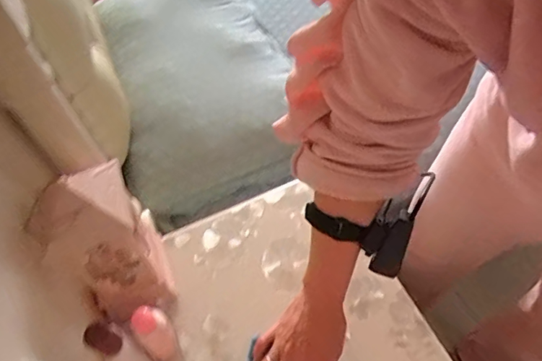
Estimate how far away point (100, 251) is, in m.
0.496
